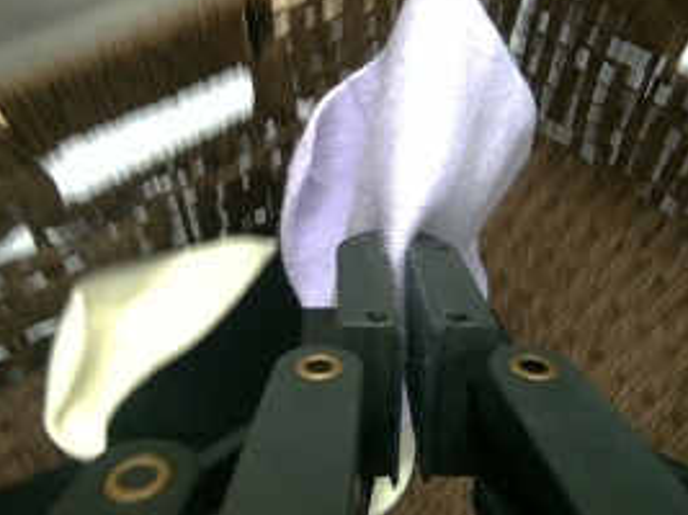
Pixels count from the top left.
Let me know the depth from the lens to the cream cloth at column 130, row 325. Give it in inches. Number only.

8.0

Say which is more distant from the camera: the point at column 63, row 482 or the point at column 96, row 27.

point at column 96, row 27

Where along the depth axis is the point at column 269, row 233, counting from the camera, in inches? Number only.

10.0

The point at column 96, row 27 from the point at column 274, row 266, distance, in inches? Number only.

55.8

